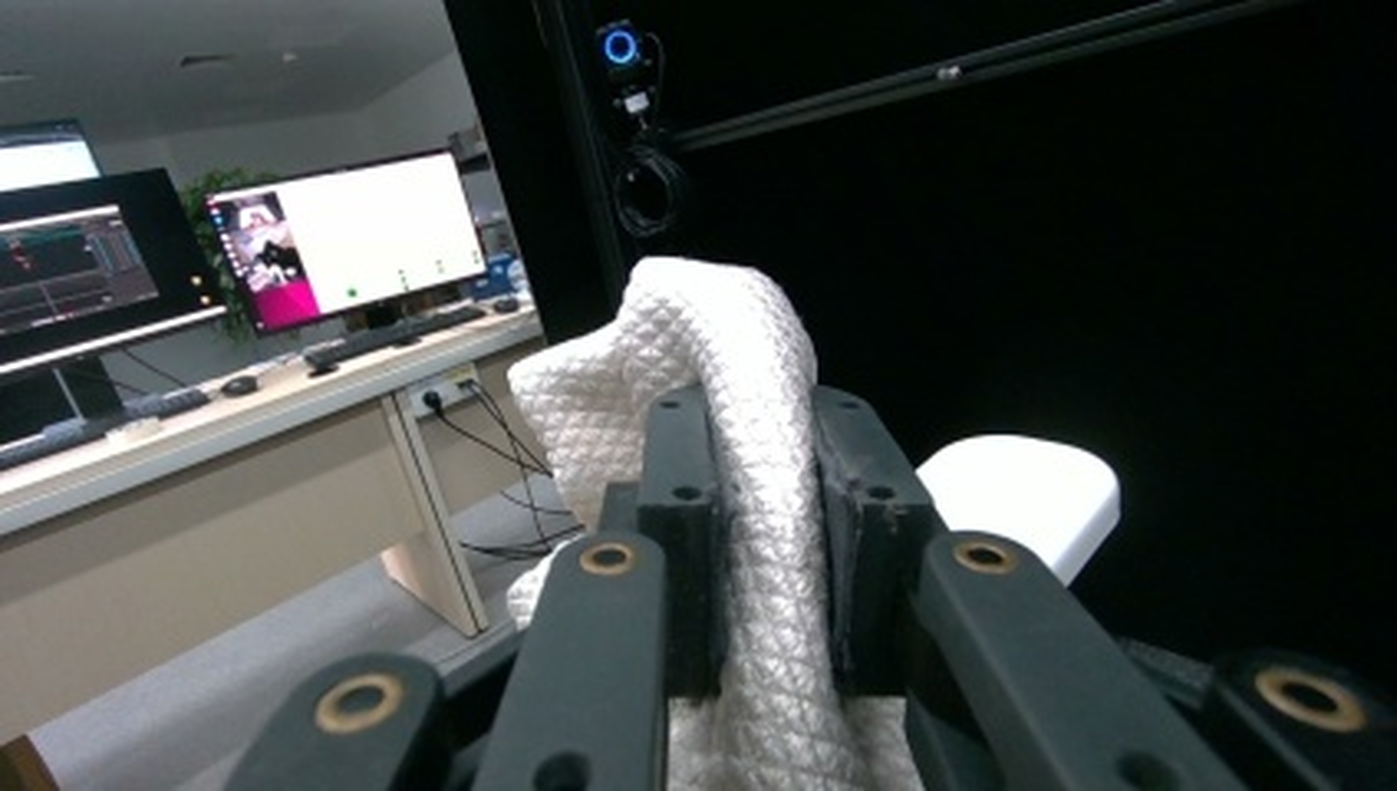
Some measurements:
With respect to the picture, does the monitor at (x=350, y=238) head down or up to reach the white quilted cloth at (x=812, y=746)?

Down

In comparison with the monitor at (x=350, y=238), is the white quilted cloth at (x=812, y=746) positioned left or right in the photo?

Right

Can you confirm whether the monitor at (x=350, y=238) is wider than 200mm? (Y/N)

Y

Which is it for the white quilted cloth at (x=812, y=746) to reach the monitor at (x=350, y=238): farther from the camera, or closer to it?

Farther

